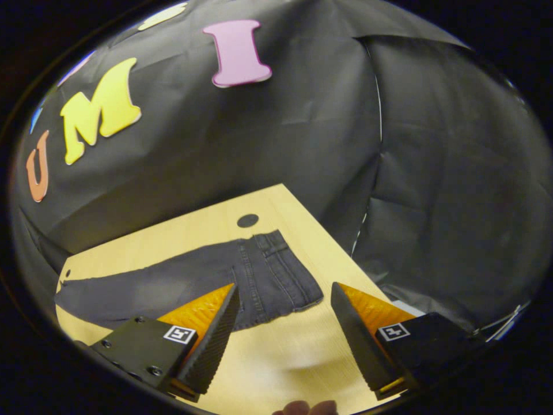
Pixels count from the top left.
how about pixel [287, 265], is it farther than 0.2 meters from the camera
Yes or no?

yes

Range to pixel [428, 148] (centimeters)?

~42.3 centimeters

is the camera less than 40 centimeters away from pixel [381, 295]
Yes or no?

yes

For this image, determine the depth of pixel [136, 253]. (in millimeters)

~394 millimeters

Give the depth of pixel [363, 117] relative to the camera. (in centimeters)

~51.3 centimeters

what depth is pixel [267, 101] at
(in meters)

~0.455 meters

